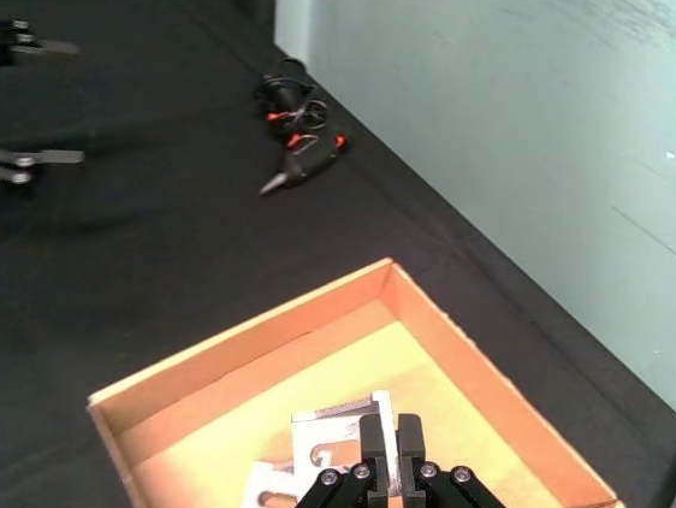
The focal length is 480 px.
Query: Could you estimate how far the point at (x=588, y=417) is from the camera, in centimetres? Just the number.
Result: 32.4
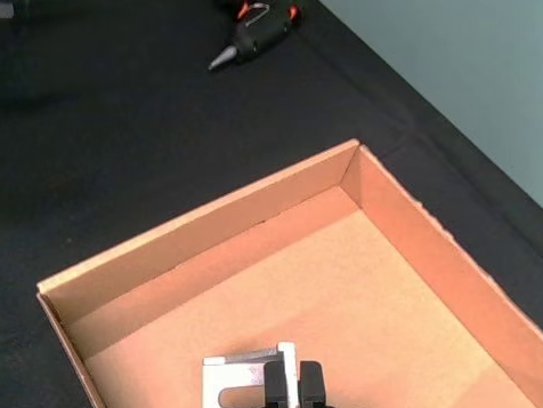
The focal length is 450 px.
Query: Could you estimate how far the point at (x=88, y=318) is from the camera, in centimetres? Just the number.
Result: 22.6
